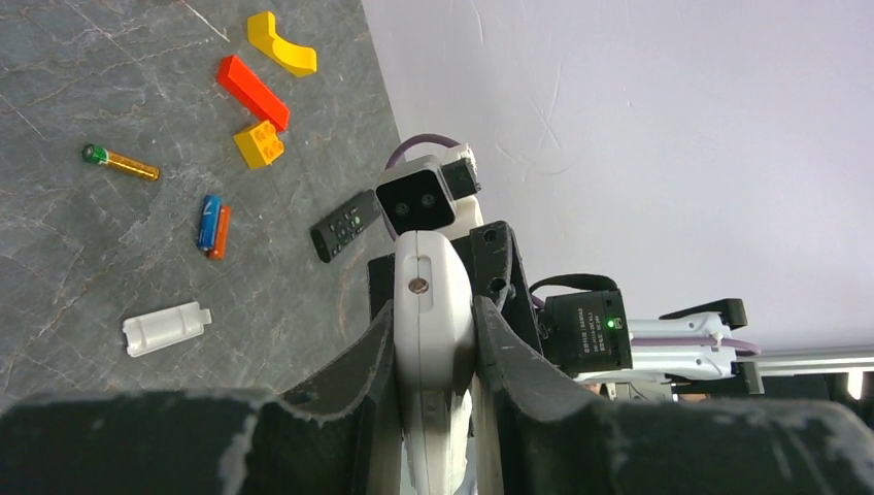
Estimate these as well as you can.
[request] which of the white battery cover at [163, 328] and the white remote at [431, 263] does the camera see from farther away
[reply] the white battery cover
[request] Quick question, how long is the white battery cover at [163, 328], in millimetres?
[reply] around 56 mm
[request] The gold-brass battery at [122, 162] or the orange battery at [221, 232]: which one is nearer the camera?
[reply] the gold-brass battery
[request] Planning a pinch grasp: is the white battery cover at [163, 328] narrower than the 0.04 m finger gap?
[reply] yes
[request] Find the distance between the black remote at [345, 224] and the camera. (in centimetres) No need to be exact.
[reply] around 51 cm
